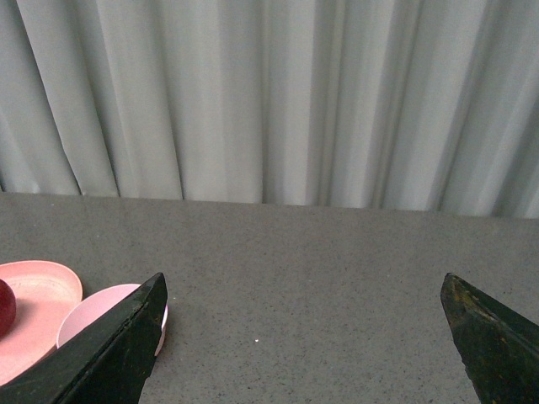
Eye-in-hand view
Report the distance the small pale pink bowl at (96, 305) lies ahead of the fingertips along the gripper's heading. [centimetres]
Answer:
Something like 22.7 cm.
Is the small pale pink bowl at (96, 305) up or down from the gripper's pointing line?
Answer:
It's down in the gripper's frame.
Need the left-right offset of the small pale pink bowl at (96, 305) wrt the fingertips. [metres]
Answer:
My estimate is 0.229 m left.
